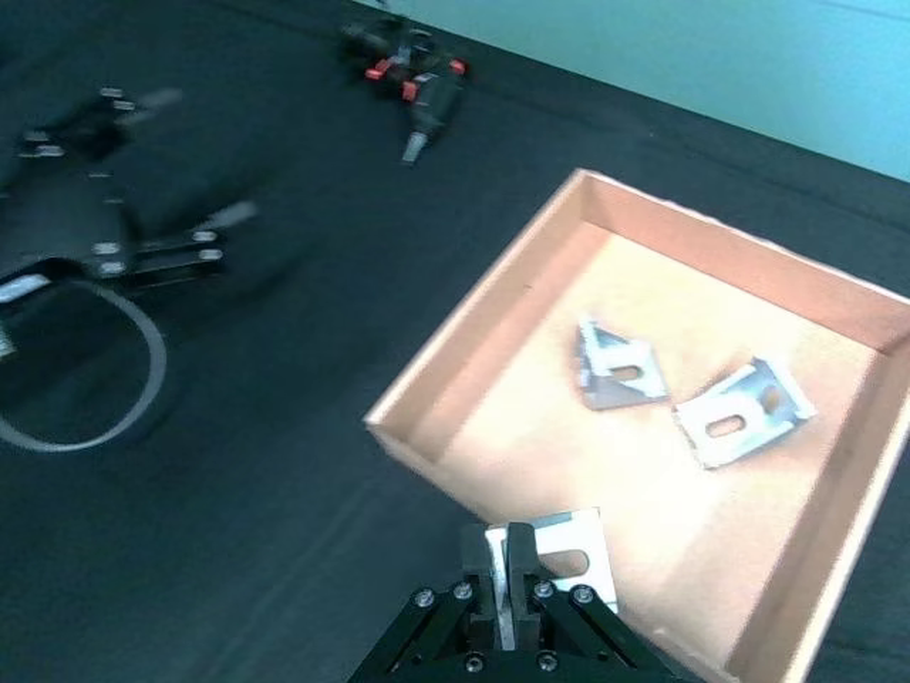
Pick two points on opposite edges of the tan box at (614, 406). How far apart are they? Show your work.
True size ≈ 20.4 cm
Edge pixels: (438, 331), (872, 517)
Size in pixels = √((872 - 438)² + (517 - 331)²) = 472 px
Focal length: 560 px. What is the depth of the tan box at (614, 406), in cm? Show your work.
Depth = focal length × true size / size in pixels = 560 × 20.4 / 472 = 24.2 cm
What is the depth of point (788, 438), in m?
0.28
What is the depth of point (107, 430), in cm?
33.0
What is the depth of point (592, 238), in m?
0.36
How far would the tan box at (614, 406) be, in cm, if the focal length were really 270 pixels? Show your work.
Depth = focal length × true size / size in pixels = 270 × 20.4 / 472 = 11.7 cm
